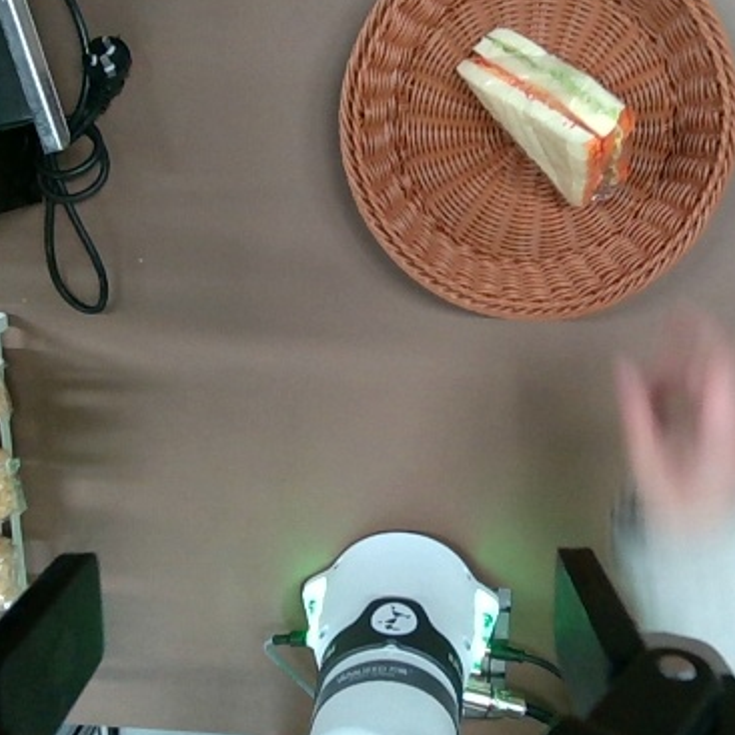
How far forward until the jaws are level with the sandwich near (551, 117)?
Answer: 383 mm
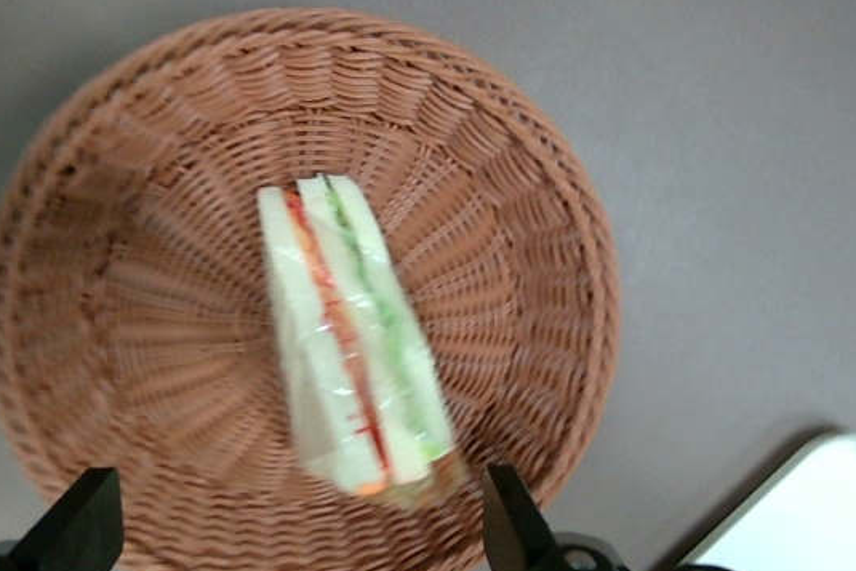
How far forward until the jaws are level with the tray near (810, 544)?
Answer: 211 mm
